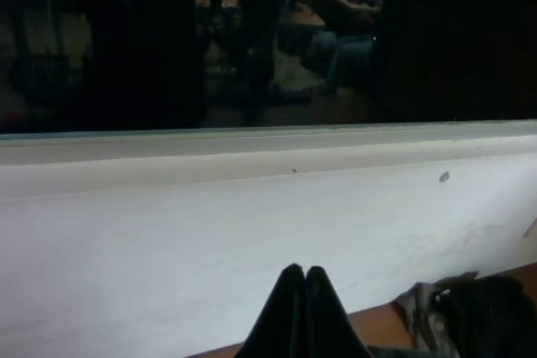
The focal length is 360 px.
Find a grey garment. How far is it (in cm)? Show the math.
Location: (425, 320)
Edge pixels: (408, 329), (445, 318)
Apparent size = √((445 - 408)² + (329 - 318)²) = 39 px
True size ≈ 7.2 cm
Depth = focal length × true size / apparent size = 360 × 7.2 / 39 = 66.5 cm
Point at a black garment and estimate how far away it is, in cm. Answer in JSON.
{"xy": [487, 308], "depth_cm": 65.4}
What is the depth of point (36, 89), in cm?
30.5
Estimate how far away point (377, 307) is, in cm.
70.4
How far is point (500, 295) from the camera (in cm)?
68.3
